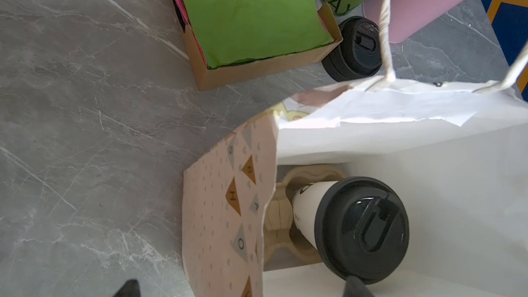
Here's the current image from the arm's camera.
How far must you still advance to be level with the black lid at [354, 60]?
Approx. 35.4 cm
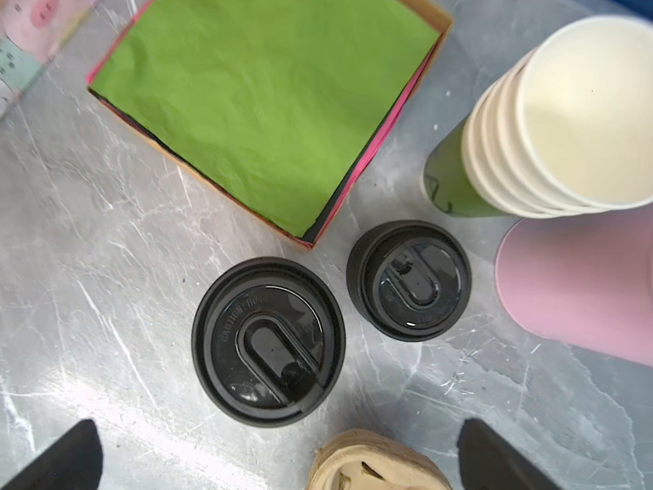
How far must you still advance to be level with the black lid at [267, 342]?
Approx. 8.9 cm
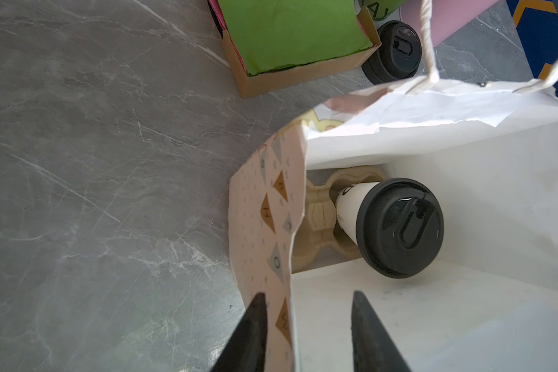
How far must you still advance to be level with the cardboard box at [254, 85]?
Approx. 26.5 cm
